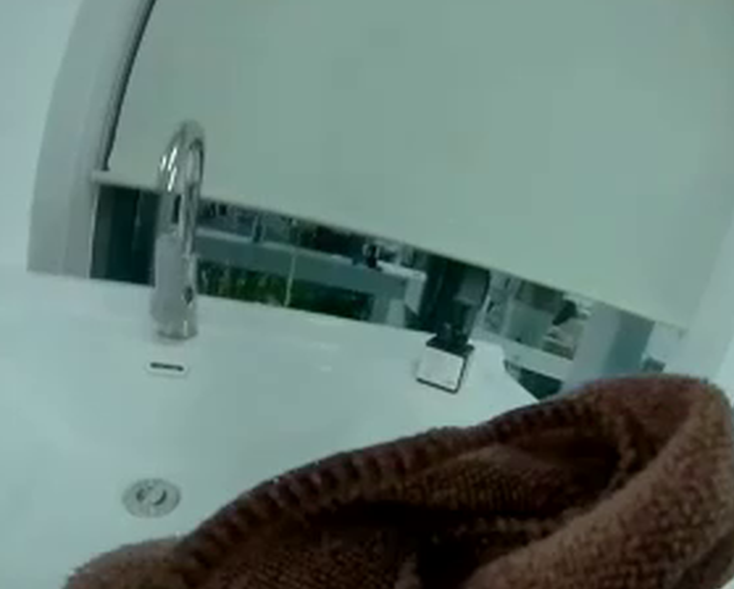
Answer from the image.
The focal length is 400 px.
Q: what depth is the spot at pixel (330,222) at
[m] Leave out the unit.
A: 0.733
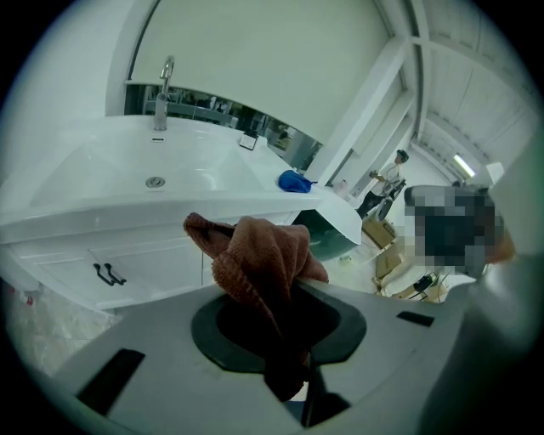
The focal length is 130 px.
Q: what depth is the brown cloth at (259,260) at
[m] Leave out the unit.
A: 0.083
